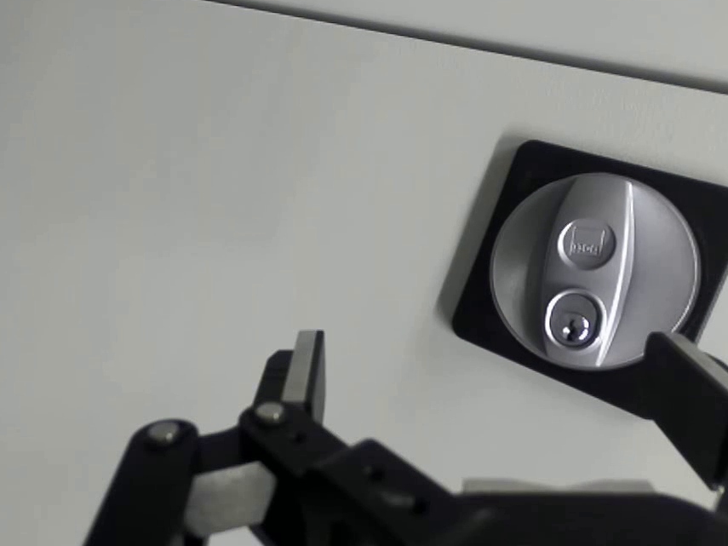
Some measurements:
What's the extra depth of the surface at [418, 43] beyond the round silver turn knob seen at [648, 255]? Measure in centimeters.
6.2 centimeters

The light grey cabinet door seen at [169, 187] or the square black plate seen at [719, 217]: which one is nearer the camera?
the square black plate

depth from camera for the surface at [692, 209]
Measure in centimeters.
21.4 centimeters

